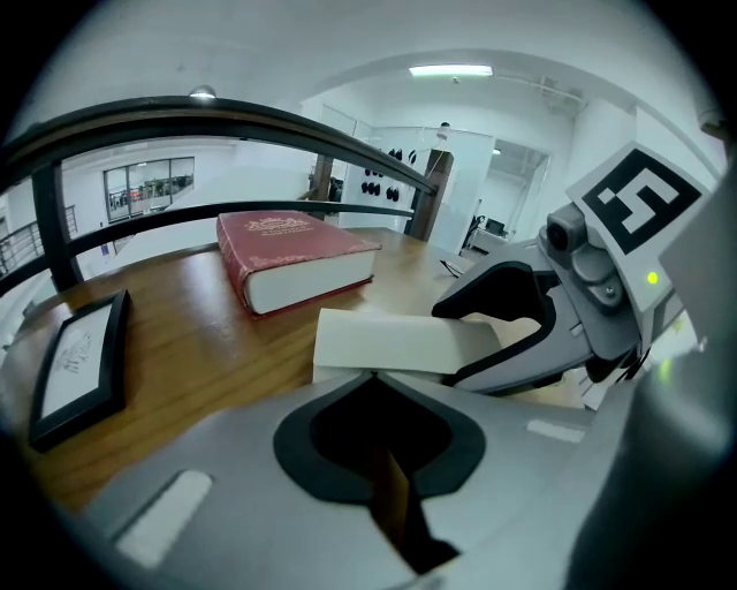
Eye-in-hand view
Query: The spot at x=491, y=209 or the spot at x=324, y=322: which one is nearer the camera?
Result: The spot at x=324, y=322 is closer.
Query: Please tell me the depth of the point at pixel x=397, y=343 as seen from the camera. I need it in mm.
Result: It's about 131 millimetres away.
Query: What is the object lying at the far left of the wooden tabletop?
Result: It is a picture frame with a black border.
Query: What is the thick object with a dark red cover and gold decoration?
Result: A hardcover book
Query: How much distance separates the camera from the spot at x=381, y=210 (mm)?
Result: Maybe 759 millimetres.
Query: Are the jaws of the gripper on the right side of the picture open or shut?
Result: The jaws of the gripper on the right are open.
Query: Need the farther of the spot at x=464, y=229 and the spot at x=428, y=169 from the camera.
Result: The spot at x=464, y=229, it's more distant.
